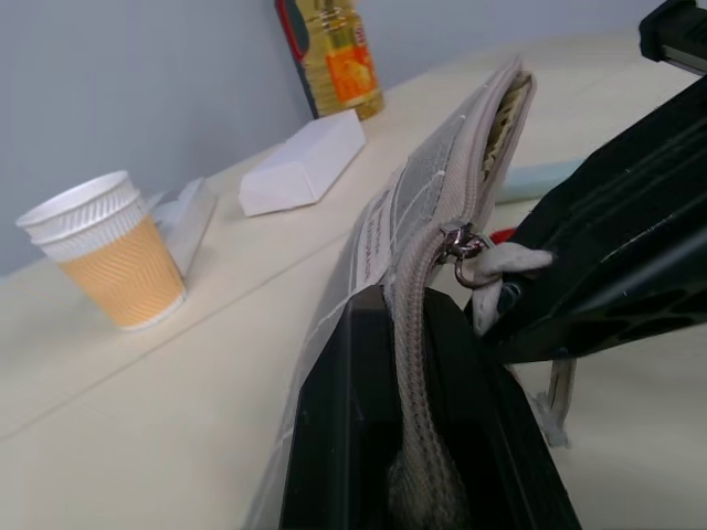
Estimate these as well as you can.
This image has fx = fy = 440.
[INFO] less depth (the grid pouch at pixel (x=442, y=209) vs the point at (x=262, y=274)): grid pouch at pixel (x=442, y=209)
[INFO] which farther the point at (x=367, y=146) or the point at (x=34, y=228): point at (x=367, y=146)
[INFO] camera-nearest of the point at (x=690, y=161) and the point at (x=187, y=316): point at (x=690, y=161)
[INFO] the point at (x=116, y=197) depth estimate (cm): 28.0
[INFO] distance from camera to the point at (x=689, y=181) (cm): 6.5
[INFO] estimated 3D distance, the point at (x=34, y=228) to the grid pouch at pixel (x=442, y=209) (cm): 27.9
